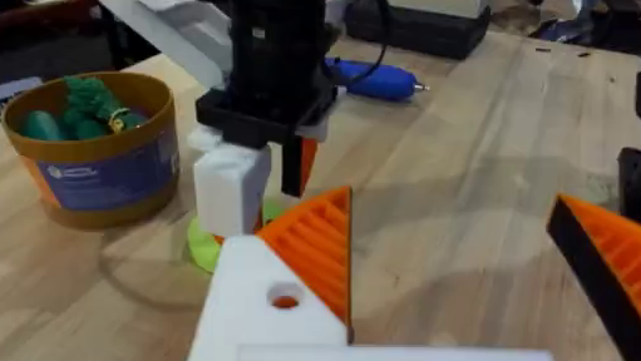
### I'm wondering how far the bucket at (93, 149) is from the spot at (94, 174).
0.025 m

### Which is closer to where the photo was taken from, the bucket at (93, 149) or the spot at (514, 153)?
The bucket at (93, 149)

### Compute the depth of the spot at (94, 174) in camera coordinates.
0.380 m

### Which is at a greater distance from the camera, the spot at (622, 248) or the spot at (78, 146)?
The spot at (78, 146)

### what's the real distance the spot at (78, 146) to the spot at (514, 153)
0.452 m

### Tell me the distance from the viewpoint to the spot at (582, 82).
0.712 m

